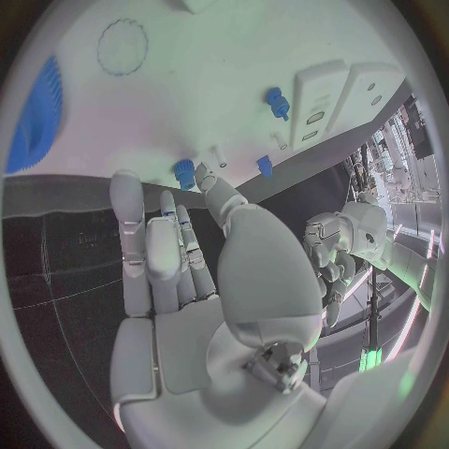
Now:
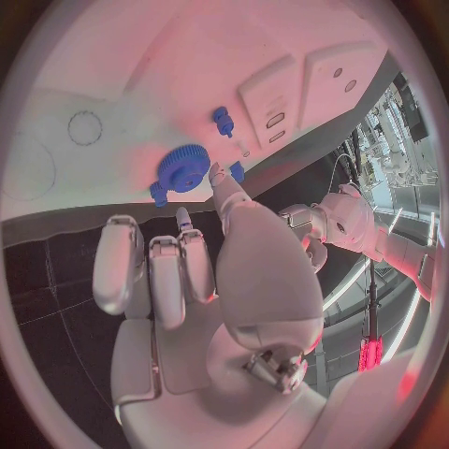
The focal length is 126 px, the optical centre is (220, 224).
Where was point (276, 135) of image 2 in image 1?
[310, 133]
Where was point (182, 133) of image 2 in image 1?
[233, 104]
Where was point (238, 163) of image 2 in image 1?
[266, 157]
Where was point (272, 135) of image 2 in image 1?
[307, 132]
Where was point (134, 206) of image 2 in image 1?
[149, 187]
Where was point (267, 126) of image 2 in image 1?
[307, 122]
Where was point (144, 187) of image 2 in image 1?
[170, 164]
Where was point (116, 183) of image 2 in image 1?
[138, 151]
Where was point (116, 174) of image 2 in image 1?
[141, 137]
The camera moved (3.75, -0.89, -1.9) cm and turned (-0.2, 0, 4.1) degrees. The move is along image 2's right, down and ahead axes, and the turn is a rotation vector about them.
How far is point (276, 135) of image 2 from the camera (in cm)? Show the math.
Same point in image 1: (310, 133)
Lens distortion: too large to triangulate
Depth ≈ 14.7 cm
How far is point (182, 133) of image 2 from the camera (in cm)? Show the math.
Same point in image 1: (233, 104)
Lens distortion: too large to triangulate
Depth ≈ 9.8 cm
